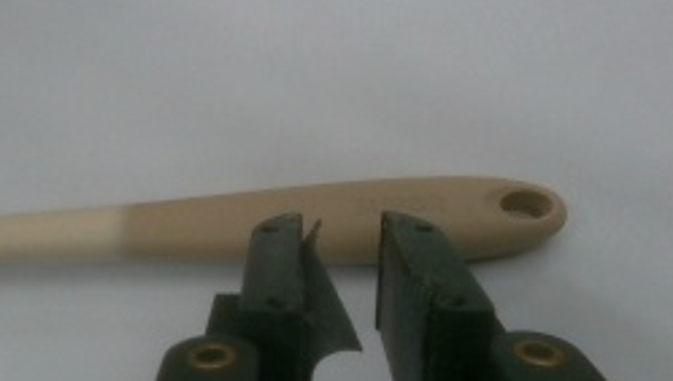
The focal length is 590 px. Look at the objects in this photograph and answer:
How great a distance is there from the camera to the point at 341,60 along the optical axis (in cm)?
20.9

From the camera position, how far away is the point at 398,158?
190 millimetres

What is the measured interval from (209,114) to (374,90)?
57mm

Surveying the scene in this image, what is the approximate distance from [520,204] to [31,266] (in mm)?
146

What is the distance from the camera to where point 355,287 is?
16.8 centimetres

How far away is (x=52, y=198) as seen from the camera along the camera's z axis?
18.4 centimetres

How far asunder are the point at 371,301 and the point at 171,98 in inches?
3.93

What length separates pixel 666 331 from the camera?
162 millimetres

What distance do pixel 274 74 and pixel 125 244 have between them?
3.21 inches

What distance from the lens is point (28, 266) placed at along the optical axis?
0.566 ft

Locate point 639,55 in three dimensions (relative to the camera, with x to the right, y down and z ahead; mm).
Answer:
(101, -45, 208)

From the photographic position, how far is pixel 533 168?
0.614 ft

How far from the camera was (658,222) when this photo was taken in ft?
0.582

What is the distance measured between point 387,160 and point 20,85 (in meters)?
0.136

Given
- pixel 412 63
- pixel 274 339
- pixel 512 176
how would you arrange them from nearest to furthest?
1. pixel 274 339
2. pixel 512 176
3. pixel 412 63

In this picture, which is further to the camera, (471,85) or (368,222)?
(471,85)

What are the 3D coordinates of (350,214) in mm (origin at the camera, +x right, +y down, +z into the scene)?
(3, 7, 162)

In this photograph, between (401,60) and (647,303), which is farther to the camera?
(401,60)

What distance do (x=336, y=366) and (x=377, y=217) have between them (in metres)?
0.042

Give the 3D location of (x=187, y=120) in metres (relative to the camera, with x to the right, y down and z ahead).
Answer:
(-0.051, -0.024, 0.198)

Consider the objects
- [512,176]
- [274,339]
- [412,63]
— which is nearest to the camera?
[274,339]

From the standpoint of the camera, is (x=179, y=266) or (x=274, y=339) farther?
(x=179, y=266)

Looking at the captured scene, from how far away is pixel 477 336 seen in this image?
0.072 m
